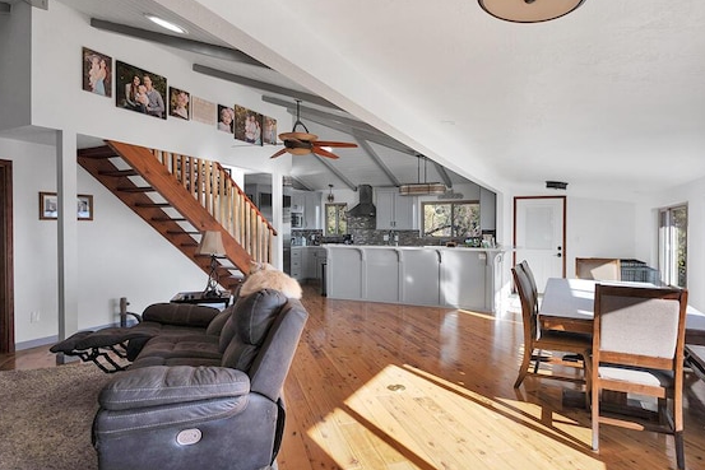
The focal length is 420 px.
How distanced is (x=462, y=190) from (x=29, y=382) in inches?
313

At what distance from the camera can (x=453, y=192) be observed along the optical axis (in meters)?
9.39

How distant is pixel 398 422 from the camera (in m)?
2.84

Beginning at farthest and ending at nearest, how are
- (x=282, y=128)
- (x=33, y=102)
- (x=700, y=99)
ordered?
(x=282, y=128)
(x=33, y=102)
(x=700, y=99)

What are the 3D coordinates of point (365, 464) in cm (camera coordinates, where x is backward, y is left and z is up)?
(-236, -7, -128)

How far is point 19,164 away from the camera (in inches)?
190

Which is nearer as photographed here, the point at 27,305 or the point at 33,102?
the point at 33,102

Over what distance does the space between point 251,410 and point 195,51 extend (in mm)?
4187

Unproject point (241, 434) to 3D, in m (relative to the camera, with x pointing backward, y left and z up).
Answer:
(-2.18, 0.56, -1.02)

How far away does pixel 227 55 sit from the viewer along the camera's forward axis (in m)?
4.87

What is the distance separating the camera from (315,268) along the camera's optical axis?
10.4 meters

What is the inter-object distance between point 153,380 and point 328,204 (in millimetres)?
9200

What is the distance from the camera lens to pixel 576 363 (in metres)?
3.42

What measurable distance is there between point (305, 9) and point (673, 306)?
8.02ft

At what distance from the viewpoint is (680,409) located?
227cm

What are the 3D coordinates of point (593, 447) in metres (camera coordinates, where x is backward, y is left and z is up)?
(-2.43, -1.42, -1.26)

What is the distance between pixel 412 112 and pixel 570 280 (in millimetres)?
2783

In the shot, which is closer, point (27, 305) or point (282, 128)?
point (27, 305)

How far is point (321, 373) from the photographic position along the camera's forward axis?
3.84 metres

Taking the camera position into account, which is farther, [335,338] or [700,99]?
[335,338]

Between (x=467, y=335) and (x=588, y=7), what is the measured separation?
4.16 meters

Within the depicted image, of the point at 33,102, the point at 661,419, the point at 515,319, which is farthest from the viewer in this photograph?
the point at 515,319

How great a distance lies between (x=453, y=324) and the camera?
565cm
